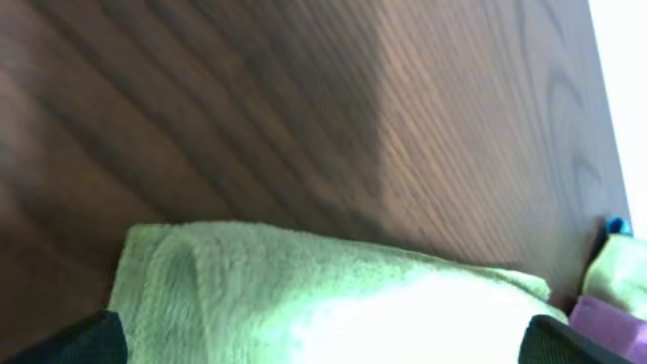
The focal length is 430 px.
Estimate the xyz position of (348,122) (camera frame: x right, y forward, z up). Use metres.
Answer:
(0.010, 0.165, 0.023)

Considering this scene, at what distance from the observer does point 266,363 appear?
137 mm

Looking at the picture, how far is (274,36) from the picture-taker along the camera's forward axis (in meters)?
0.14

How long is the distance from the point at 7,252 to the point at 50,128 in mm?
29

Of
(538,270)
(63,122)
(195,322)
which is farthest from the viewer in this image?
(538,270)

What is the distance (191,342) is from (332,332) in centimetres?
5.8

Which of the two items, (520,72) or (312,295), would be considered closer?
(312,295)

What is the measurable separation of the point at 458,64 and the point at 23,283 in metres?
0.20

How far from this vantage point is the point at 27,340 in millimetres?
97

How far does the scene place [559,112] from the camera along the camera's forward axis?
0.34 metres

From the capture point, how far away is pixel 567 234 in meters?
0.39

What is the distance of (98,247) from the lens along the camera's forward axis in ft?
0.35

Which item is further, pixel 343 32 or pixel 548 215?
pixel 548 215

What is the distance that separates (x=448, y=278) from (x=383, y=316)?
47 millimetres

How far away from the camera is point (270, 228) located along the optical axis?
0.459 feet

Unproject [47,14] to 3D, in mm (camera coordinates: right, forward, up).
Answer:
(-60, 93, 37)

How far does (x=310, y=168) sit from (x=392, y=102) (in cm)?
5.4

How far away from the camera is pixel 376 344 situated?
0.18 meters

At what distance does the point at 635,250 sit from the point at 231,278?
0.50m

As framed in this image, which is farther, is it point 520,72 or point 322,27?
point 520,72

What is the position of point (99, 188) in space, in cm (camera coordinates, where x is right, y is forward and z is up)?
(-5.5, 10.4, -0.2)

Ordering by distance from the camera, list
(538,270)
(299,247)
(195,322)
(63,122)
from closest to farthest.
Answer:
(63,122)
(195,322)
(299,247)
(538,270)

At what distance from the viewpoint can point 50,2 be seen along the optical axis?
9.3cm
